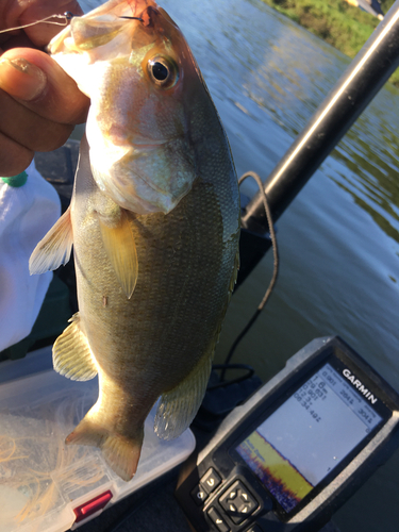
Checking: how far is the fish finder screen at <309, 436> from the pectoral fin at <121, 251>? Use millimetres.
approx. 150 millimetres

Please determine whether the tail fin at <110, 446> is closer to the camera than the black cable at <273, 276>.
yes

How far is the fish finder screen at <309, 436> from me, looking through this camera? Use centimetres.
approx. 25.7 centimetres

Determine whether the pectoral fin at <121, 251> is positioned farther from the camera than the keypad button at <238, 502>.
no

